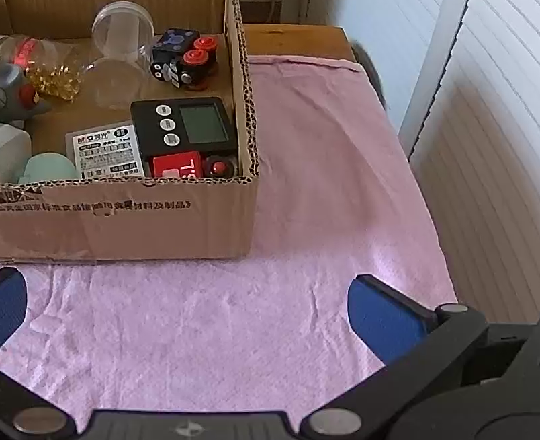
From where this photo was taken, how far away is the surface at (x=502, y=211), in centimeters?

53.9 cm

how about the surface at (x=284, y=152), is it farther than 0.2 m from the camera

yes

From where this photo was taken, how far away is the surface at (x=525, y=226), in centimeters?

49.8 cm

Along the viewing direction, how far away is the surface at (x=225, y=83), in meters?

0.397 m

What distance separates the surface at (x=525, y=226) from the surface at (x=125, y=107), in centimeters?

42.4 cm

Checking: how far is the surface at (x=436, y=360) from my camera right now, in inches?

3.0 in

